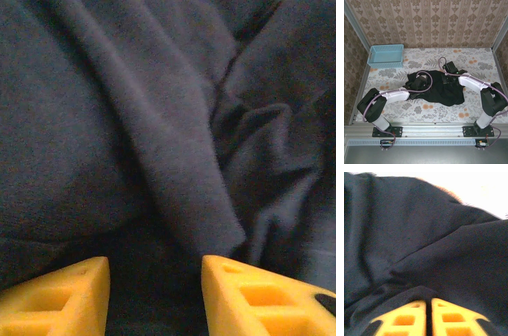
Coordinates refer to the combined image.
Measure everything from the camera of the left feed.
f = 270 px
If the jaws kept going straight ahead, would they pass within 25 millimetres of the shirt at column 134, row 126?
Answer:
No.
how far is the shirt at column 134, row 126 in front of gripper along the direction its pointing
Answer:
Roughly 17 millimetres.
